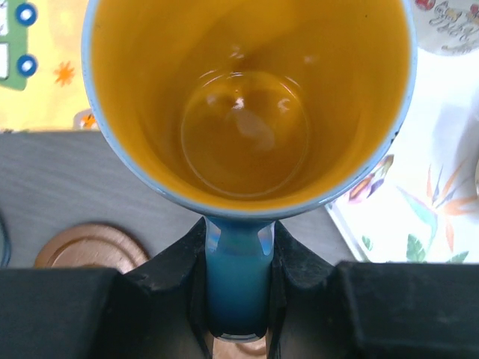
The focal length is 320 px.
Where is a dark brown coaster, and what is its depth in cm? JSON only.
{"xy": [91, 244], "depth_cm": 27.7}
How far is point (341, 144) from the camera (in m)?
0.105
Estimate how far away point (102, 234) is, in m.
0.276
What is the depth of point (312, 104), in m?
0.134
